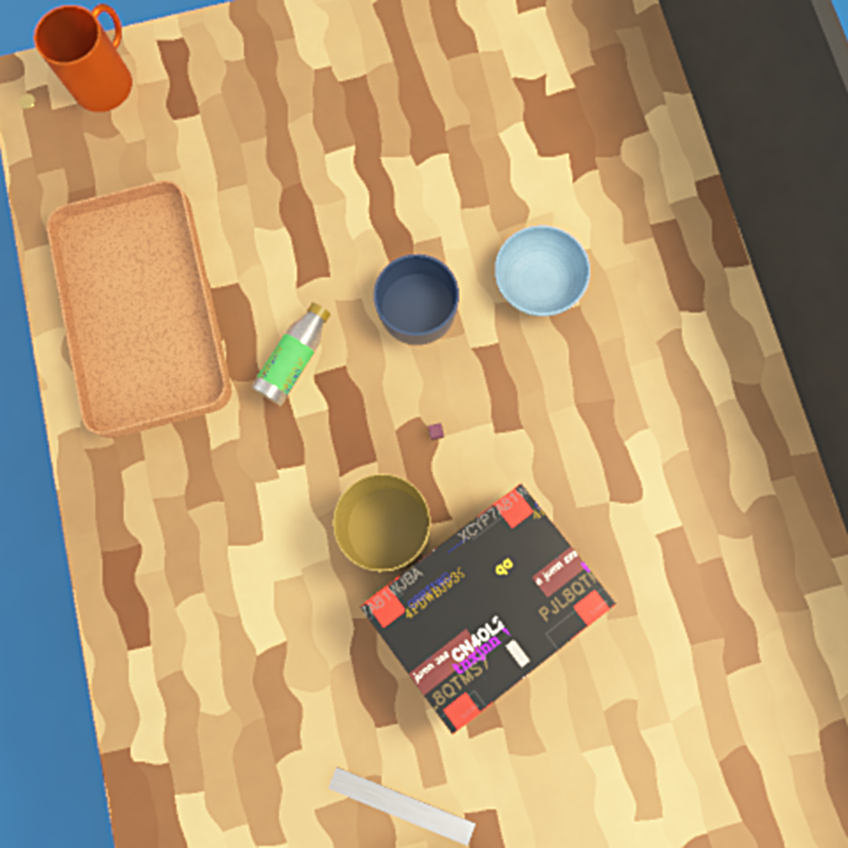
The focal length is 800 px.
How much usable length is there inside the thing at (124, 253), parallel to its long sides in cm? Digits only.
32.5
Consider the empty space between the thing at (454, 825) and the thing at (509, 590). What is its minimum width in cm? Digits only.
10.2
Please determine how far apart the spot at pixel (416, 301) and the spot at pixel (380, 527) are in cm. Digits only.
31.1
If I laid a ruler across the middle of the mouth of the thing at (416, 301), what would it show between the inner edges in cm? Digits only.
10.5
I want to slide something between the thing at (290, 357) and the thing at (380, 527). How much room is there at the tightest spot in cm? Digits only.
15.8
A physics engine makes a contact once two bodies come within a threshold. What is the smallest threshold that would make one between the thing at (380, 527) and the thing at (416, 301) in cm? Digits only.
18.9
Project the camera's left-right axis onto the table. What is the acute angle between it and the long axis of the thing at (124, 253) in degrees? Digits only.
75
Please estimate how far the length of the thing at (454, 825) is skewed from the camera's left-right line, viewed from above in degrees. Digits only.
21
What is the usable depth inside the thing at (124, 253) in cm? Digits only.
2.8
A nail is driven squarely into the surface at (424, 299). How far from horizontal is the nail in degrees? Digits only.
90
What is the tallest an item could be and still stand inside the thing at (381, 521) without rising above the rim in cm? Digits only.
10.6
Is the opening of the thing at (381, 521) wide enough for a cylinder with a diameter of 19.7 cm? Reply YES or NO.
NO
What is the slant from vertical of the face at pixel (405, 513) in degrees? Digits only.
90
